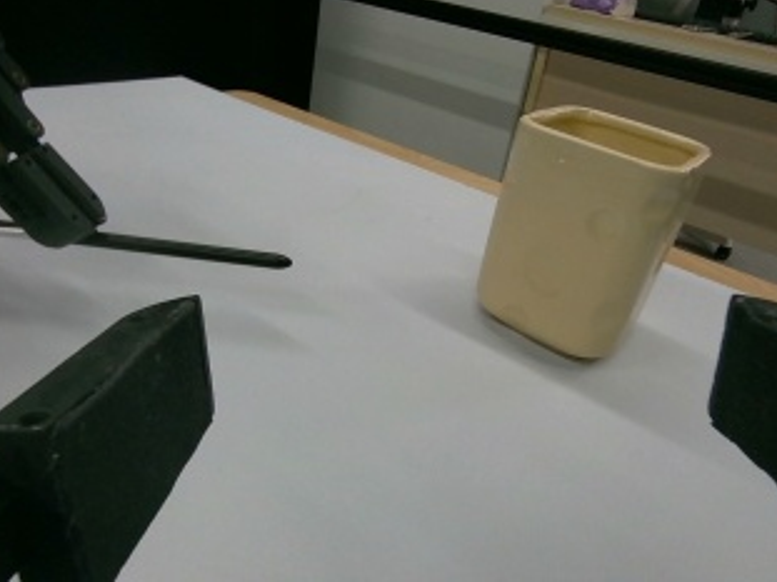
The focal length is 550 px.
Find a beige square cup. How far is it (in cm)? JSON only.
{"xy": [590, 226], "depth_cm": 24.4}
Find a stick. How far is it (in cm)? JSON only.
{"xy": [186, 248], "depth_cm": 26.0}
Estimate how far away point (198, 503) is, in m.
0.179
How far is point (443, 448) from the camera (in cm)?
21.7
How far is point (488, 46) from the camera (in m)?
1.467
